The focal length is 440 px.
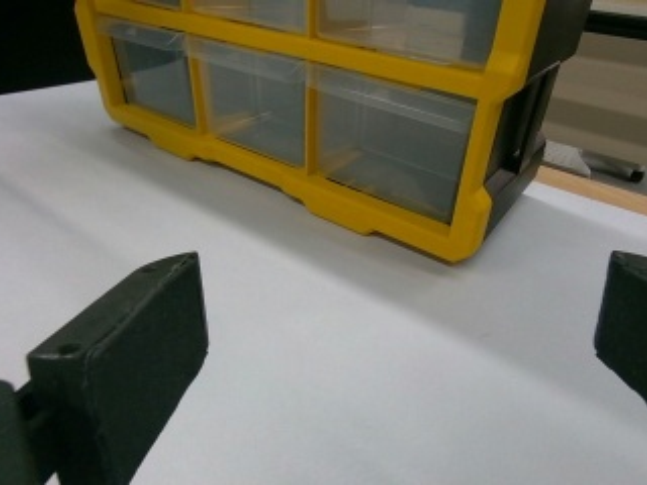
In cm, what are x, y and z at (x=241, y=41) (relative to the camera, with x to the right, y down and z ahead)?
(-5.6, -13.9, 31.0)

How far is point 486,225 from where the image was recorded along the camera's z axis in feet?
0.858

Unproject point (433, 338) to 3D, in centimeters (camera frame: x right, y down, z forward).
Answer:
(5.8, 5.1, 22.7)

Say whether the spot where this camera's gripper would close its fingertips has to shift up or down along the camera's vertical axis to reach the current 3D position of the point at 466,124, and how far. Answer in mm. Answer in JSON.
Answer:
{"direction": "up", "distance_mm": 69}

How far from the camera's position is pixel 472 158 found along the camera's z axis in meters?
0.236

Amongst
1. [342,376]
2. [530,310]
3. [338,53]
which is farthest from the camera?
[338,53]

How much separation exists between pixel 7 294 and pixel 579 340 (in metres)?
0.311

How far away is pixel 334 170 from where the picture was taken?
31.9 cm

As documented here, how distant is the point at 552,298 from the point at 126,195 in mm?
311

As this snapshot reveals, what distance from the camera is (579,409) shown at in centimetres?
19.0

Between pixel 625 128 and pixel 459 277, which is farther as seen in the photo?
pixel 625 128

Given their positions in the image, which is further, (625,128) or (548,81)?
(625,128)

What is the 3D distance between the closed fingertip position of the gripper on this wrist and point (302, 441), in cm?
10.5

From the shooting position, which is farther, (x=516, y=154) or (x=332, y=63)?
(x=516, y=154)

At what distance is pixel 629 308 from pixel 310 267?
8.21 inches

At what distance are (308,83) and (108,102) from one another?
0.261 metres

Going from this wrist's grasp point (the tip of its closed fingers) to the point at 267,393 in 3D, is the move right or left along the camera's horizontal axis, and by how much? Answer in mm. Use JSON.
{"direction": "left", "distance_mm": 43}

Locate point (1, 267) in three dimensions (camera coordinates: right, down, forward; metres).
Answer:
(-0.187, 0.015, 0.274)

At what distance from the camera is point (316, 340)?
0.742 feet

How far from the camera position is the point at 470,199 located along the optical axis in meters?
0.246

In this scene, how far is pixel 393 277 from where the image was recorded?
0.268 metres

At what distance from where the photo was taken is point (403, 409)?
0.629ft

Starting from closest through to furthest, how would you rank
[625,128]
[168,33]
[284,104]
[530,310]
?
[530,310] → [284,104] → [168,33] → [625,128]

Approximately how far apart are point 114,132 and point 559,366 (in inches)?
17.34

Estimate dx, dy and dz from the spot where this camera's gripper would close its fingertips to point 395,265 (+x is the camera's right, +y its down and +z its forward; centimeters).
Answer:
(2.7, 0.8, 16.7)

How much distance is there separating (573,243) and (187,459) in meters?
0.280

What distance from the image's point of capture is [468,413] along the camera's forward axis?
18.9cm
